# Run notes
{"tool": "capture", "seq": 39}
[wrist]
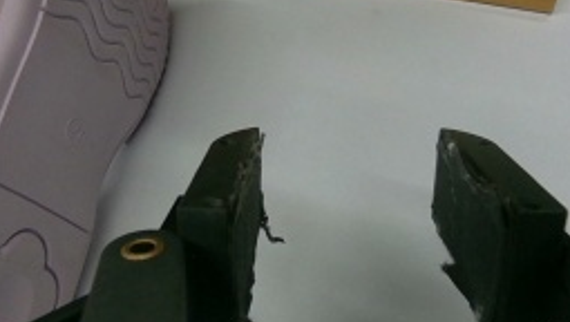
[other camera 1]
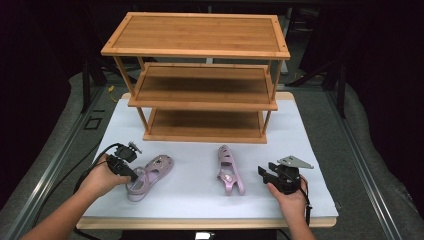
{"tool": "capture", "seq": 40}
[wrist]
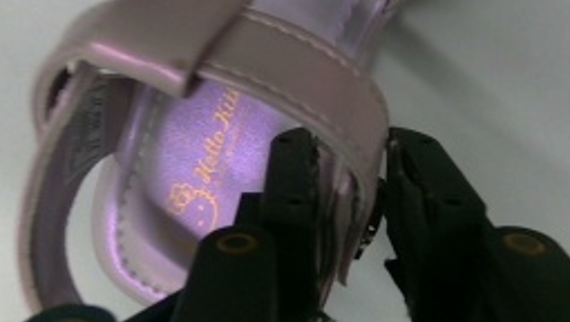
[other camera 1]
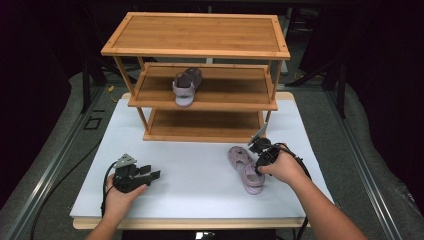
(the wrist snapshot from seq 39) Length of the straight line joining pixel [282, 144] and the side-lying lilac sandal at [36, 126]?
around 8 centimetres
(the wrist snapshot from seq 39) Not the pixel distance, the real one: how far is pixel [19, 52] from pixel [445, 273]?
around 13 centimetres
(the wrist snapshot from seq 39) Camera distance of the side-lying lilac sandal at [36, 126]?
around 13 centimetres
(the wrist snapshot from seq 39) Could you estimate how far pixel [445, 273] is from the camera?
around 14 centimetres
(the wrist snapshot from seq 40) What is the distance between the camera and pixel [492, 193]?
around 13 centimetres
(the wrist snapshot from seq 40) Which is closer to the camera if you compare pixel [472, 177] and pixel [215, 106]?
pixel [215, 106]
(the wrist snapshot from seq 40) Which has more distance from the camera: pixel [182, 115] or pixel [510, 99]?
pixel [510, 99]
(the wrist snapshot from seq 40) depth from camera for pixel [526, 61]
around 13 centimetres
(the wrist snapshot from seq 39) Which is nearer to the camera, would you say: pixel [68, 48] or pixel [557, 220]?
pixel [557, 220]
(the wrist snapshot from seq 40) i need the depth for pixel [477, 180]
around 13 centimetres
